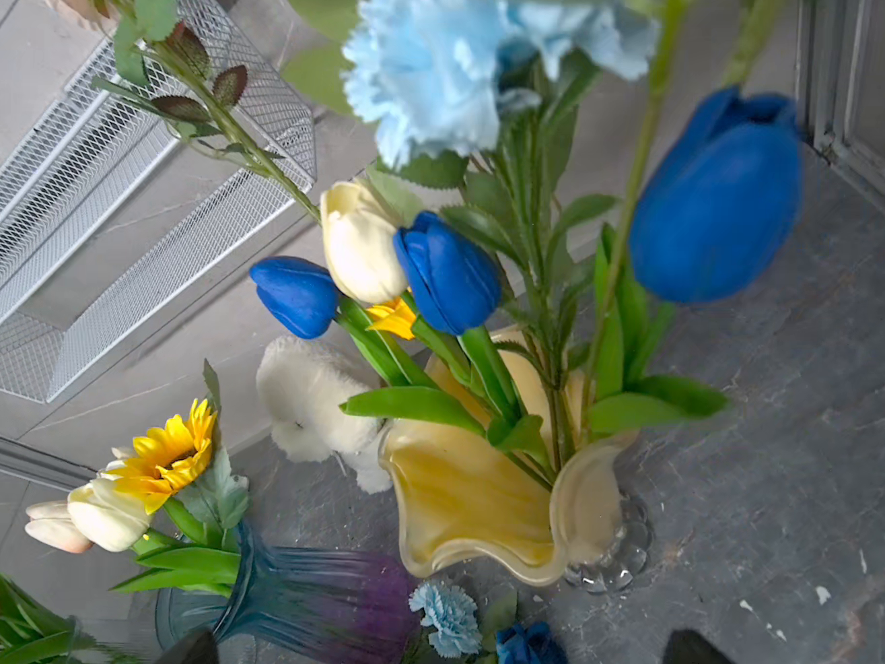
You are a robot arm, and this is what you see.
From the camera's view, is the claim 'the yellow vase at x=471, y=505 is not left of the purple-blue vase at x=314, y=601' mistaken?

no

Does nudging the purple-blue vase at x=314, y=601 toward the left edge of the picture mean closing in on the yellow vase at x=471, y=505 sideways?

no

